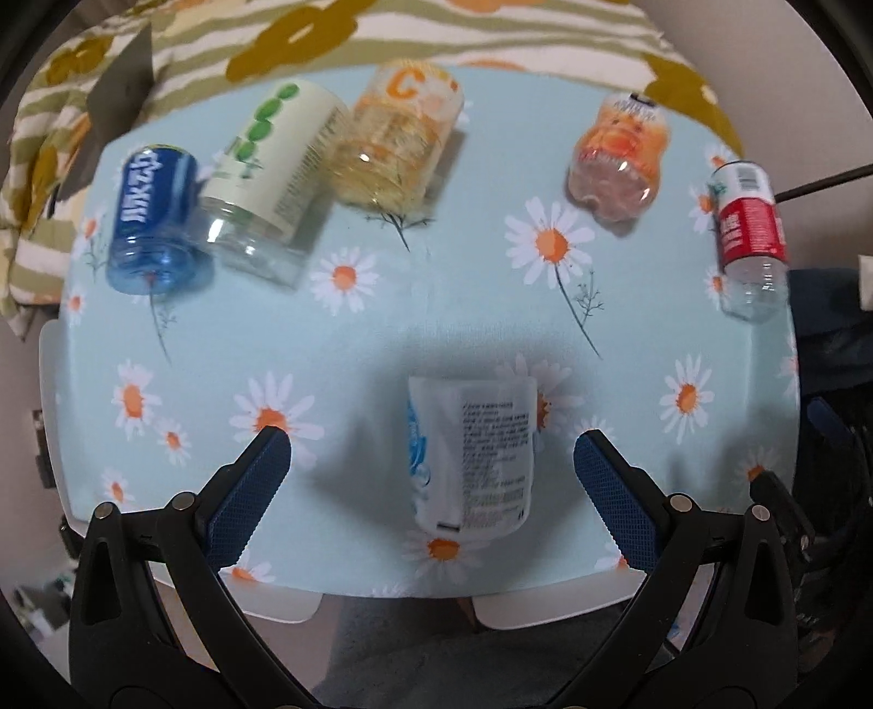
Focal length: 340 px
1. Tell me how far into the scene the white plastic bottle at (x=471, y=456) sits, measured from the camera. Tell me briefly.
About 13.0 centimeters.
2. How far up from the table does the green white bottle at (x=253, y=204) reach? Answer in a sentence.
Its top is 6.2 centimeters up.
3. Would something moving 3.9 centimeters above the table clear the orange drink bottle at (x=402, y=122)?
no
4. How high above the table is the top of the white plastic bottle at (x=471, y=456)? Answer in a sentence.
It reaches 6.0 centimeters.
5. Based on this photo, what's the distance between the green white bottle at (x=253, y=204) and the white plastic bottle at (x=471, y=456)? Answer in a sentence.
It comes to 15.2 centimeters.
